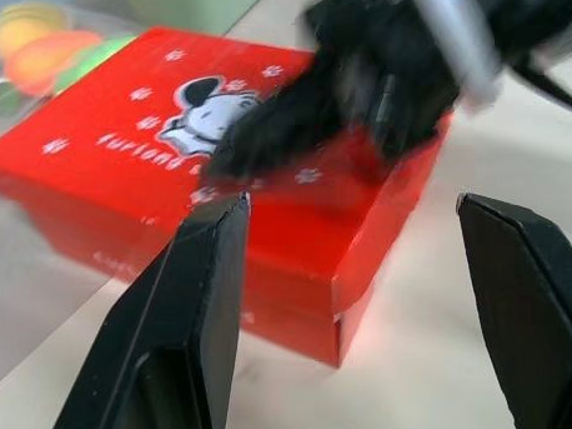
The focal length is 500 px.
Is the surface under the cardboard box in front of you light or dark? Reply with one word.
Light
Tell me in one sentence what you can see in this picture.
A red box with a cartoon dog and white paw prints on its lid sits on a pale surface, with a blurry black object above it, colourful rounded items at the top left and two dark gripper jaws in the foreground.
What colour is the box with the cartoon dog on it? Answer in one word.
Red
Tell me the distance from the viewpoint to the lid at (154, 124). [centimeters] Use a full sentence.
The lid at (154, 124) sits 26.7 cm from the camera.
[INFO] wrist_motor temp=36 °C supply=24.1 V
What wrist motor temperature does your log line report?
The log reports a wrist motor temperature of 36 °C.
